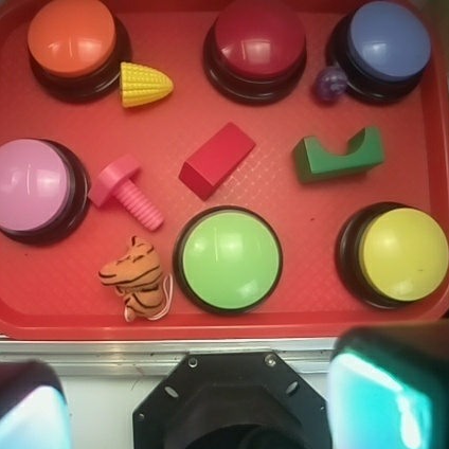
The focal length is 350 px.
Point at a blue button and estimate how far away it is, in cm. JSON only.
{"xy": [389, 40], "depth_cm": 26.2}
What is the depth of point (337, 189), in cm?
29.3
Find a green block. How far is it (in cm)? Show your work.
Position in the image: (338, 158)
Endpoints: (295, 162), (382, 148)
Size in the image = sqrt((382 - 295)**2 + (162 - 148)**2) = 88 px
Real size ~ 6.7 cm
Depth = focal length * real size / size in the image = 350 * 6.7 / 88 = 26.6 cm
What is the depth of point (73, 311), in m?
0.28
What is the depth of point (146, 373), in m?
0.28
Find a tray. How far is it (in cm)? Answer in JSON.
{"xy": [219, 317], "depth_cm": 28.2}
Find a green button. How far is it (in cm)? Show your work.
Position in the image: (228, 259)
Endpoints: (173, 260), (282, 260)
Size in the image = 282 - 173 = 109 px
Real size ~ 8.3 cm
Depth = focal length * real size / size in the image = 350 * 8.3 / 109 = 26.7 cm
